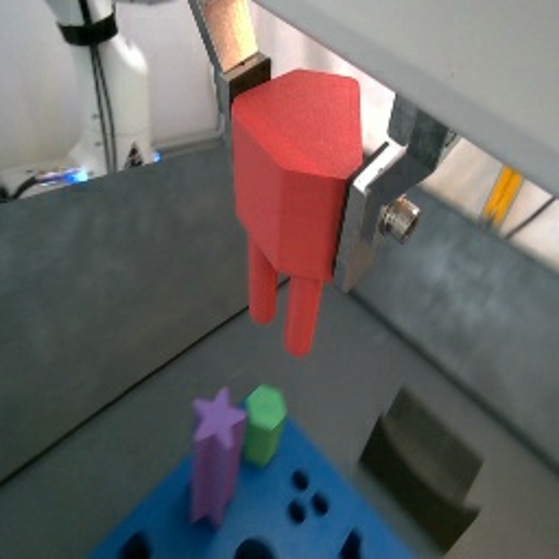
Operator: Give me the direct distance from the dark fixture near (426, 459) to the blue board near (162, 525). No need to be exact. Answer in a sentence.
Robot: My estimate is 34 centimeters.
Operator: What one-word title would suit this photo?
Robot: Assembly
Operator: From this vantage point, how far off is the dark fixture near (426, 459)? No need to be exact. Tell me briefly.
Robot: Roughly 46 centimeters from the viewpoint.
Operator: I want to know how far the blue board near (162, 525) is from the camera. No need to be exact. Tell me briefly.
Robot: Roughly 31 centimeters from the viewpoint.
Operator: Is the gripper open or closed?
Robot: Closed on a red piece
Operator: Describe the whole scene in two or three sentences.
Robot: A metal gripper holds a red angular piece with two round prongs pointing down, above a grey surface. Below it is a blue board with dark holes, with a purple star-shaped post and a green hexagonal post standing at it, and a dark block with a curved cut-out sits to the right. Part of a white robot arm with blue lights is visible in the background.
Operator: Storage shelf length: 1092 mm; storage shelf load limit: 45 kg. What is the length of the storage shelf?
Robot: 1092 mm
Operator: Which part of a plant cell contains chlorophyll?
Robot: The chloroplast
